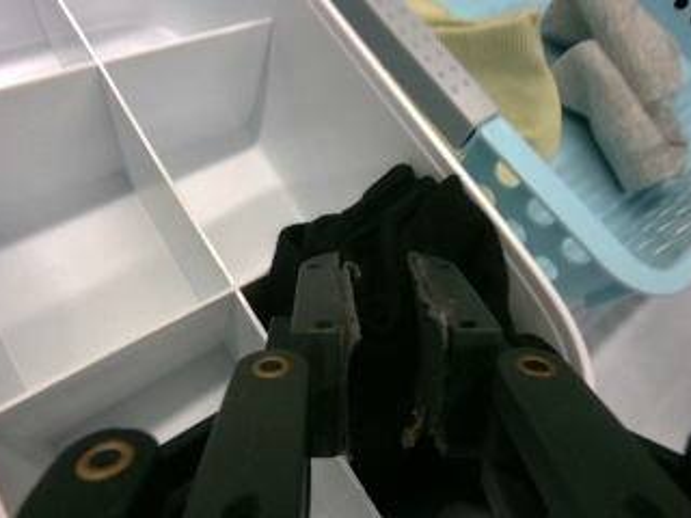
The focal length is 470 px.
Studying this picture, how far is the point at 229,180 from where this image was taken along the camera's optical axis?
191 millimetres

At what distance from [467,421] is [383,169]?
8.9 cm

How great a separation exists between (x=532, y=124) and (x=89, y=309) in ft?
0.604

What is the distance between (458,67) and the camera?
0.134 meters

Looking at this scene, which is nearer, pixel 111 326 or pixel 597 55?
pixel 111 326

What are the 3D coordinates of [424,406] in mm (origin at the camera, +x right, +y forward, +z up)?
(14, 82, -26)

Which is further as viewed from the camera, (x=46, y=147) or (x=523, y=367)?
(x=46, y=147)

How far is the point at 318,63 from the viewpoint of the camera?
5.87 inches

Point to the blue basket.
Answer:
[635,249]

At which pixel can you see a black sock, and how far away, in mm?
(419,216), 103 mm

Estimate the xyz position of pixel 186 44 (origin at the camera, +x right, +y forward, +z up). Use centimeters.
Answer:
(-5.0, 14.7, 6.8)

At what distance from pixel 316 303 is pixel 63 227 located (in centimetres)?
12.9

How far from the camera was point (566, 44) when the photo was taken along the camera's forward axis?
0.260m

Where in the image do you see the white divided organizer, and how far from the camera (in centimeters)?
(96, 162), 16.5 centimeters

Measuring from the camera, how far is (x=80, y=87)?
0.447ft

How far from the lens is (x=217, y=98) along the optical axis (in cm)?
17.5

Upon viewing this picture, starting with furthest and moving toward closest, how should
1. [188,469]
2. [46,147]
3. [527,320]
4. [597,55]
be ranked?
[597,55] → [46,147] → [527,320] → [188,469]

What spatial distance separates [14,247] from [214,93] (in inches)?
3.49

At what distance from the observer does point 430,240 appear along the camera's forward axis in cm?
10.1

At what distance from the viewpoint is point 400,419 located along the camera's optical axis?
89 mm
